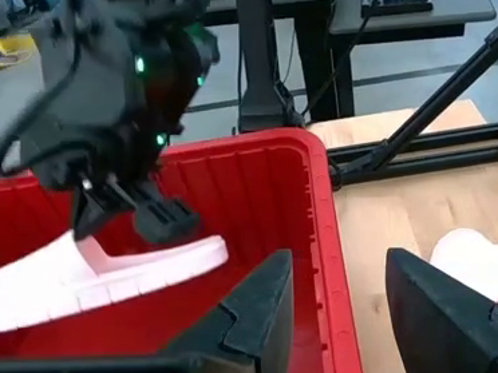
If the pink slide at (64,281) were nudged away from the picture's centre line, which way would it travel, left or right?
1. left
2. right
1
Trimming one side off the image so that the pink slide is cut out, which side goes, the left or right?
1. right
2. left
2
